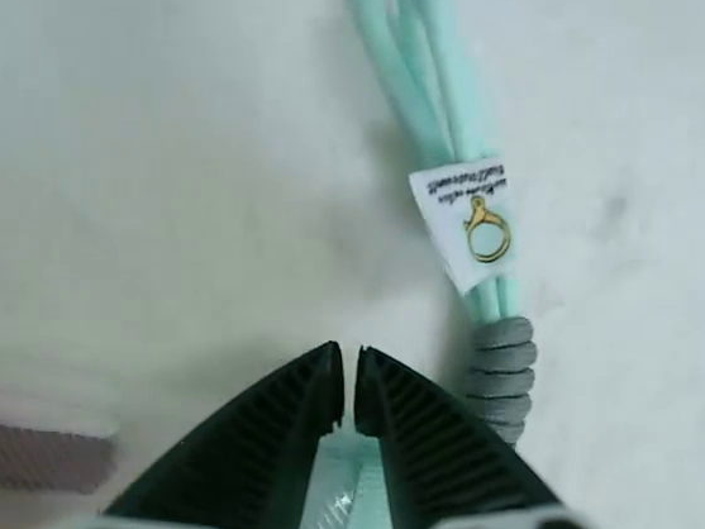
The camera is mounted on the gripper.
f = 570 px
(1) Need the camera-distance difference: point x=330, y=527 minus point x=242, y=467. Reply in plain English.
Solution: Looks like 5 cm.
